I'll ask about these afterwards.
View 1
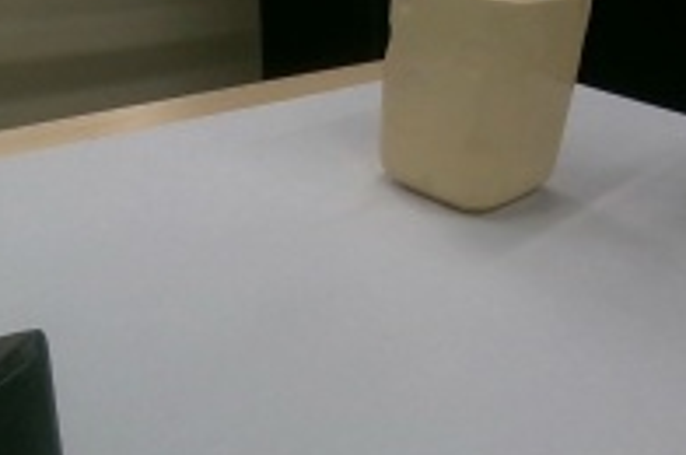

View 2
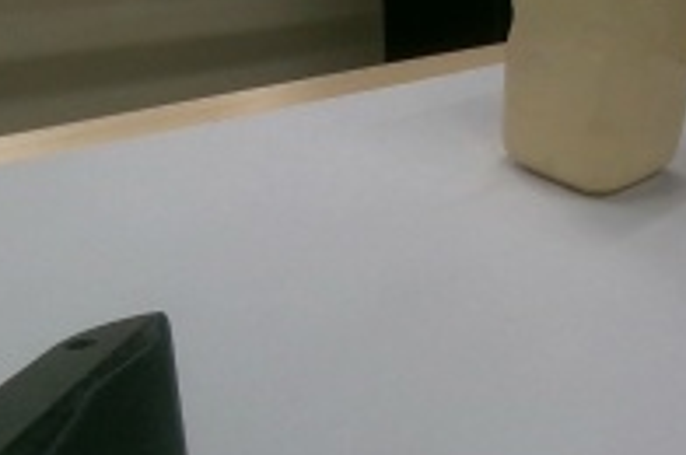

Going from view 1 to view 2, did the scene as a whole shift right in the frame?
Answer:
yes
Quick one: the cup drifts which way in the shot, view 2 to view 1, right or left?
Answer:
left
